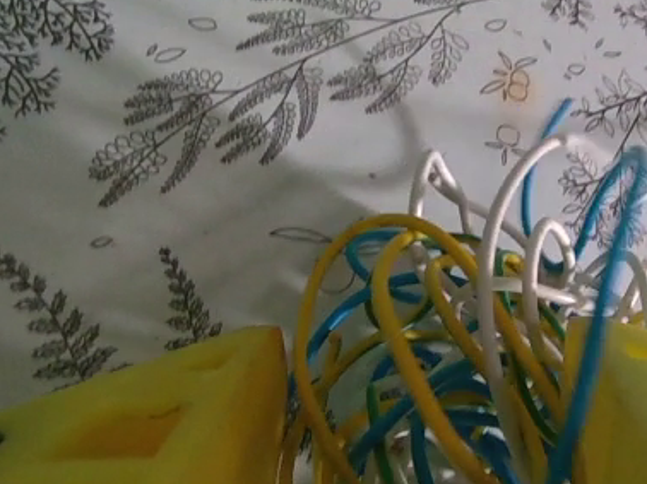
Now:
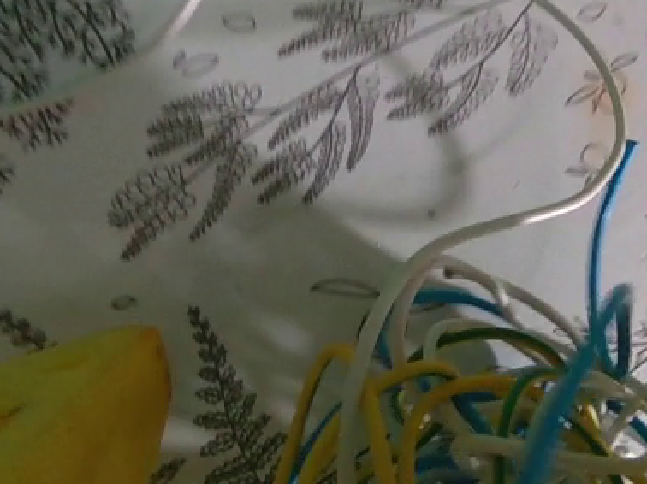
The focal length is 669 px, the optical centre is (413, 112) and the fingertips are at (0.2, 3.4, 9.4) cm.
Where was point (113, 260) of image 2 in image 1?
[93, 207]
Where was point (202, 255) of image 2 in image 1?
[172, 204]
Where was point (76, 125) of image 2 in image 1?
[62, 98]
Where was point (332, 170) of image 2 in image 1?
[285, 138]
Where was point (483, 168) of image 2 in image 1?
[414, 141]
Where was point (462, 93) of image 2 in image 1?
[392, 82]
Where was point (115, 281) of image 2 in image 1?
[94, 224]
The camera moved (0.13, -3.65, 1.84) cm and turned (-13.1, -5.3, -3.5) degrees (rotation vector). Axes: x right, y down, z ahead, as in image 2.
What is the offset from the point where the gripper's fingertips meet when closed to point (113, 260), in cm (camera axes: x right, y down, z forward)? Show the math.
In image 1: (93, 207)
Lens distortion: small
Without the rotation = (93, 207) rotated by (13.1, 5.3, 3.5) degrees = (167, 35)
Disparity in y = 35 - 260 = -225 px
Pixels from centre = 35 - 112 = -77 px
Depth = (focal length * move down - pixels from centre * move ahead) / disparity = (669 * (-3.65) - (-77) * 1.84) / (-225) = (-2441.85 - (-141.68)) / (-225) = -2300.17 / (-225) = 10.2 cm
Right of the camera = (x - centre x) * depth / focal length = (113 - 413) * 10.2 / 669 = -4.6 cm
Down from the camera = (y - centre y) * depth / focal length = (260 - 112) * 10.2 / 669 = 2.3 cm
From the fingertips = (right, down, depth) - fingertips = (-4.6, 2.3, 10.2) - (0.2, 3.4, 9.4) = (-4.8, -1.1, 0.8) cm
Between the fingers? maybe
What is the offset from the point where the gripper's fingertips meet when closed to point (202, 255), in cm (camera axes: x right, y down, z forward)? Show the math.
In image 1: (172, 204)
Lens distortion: small
Without the rotation = (172, 204) rotated by (13.1, 5.3, 3.5) degrees = (240, 37)
Disparity in y = 37 - 255 = -218 px
Pixels from centre = 37 - 112 = -75 px
Depth = (focal length * move down - pixels from centre * move ahead) / disparity = (669 * (-3.65) - (-75) * 1.84) / (-218) = (-2441.85 - (-138)) / (-218) = -2303.85 / (-218) = 10.6 cm
Right of the camera = (x - centre x) * depth / focal length = (202 - 413) * 10.6 / 669 = -3.3 cm
Down from the camera = (y - centre y) * depth / focal length = (255 - 112) * 10.6 / 669 = 2.3 cm
From the fingertips = (right, down, depth) - fingertips = (-3.3, 2.3, 10.6) - (0.2, 3.4, 9.4) = (-3.5, -1.1, 1.2) cm
Between the fingers? no
